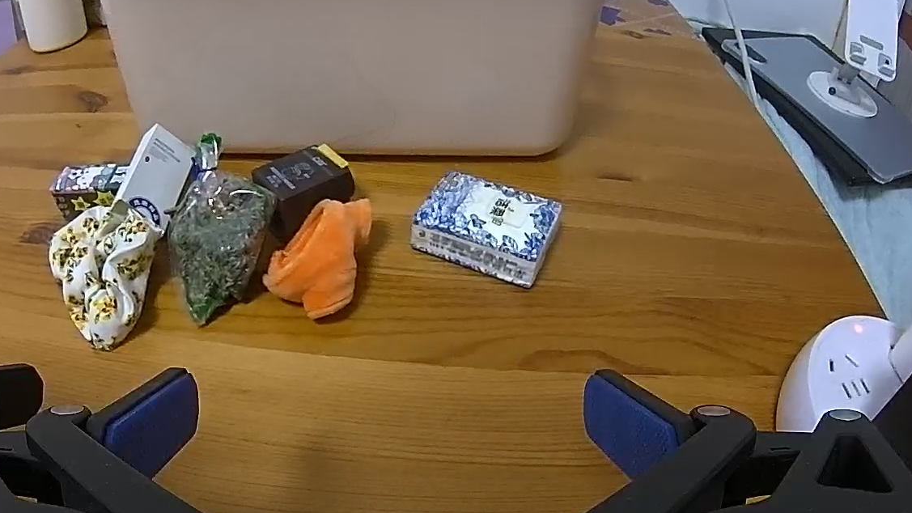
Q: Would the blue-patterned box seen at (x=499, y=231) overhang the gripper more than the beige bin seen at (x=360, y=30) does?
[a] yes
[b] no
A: b
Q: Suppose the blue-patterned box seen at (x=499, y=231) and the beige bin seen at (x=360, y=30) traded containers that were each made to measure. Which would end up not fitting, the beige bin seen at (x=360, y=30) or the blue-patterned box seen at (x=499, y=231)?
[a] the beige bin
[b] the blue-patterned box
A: a
